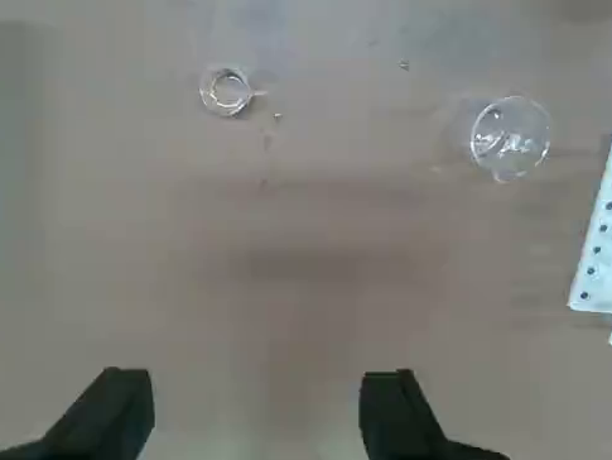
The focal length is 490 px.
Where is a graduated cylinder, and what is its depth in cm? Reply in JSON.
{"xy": [509, 137], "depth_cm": 55.8}
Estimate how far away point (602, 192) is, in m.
0.572
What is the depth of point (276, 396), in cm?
66.4
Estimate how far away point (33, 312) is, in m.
0.639
